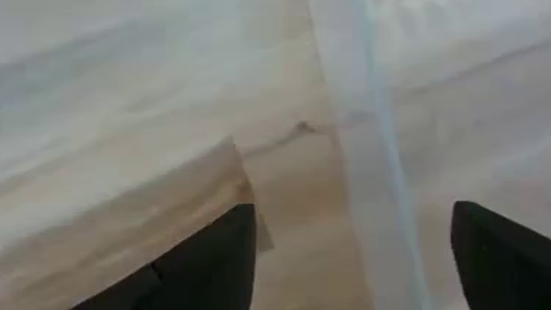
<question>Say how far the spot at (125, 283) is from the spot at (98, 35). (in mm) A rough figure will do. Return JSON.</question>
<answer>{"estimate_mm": 112}</answer>
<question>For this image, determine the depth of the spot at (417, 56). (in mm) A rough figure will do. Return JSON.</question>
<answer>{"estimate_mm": 166}</answer>
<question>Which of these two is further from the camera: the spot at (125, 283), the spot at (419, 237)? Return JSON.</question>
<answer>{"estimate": "spot at (419, 237)"}</answer>
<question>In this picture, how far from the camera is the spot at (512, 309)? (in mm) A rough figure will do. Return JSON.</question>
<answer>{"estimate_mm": 78}</answer>
